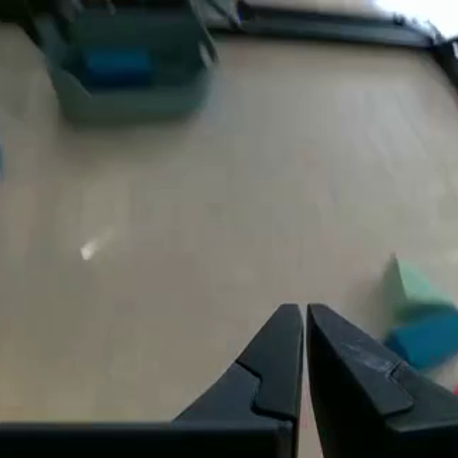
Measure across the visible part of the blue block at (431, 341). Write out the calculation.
Real span ≈ 3.3 cm
Edges: (420, 319), (442, 363)
Span in the image = √((442 − 420)² + (363 − 319)²) = 49 px
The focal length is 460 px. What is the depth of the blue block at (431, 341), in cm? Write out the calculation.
Distance from the camera = focal length × real span ÷ span in the image = 460 × 3.3 ÷ 49 = 31.0 cm
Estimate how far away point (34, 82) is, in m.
0.458
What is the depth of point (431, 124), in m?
0.536
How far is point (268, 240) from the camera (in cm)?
38.3
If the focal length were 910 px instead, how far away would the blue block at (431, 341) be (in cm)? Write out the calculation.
Distance from the camera = focal length × real span ÷ span in the image = 910 × 3.3 ÷ 49 = 61.3 cm
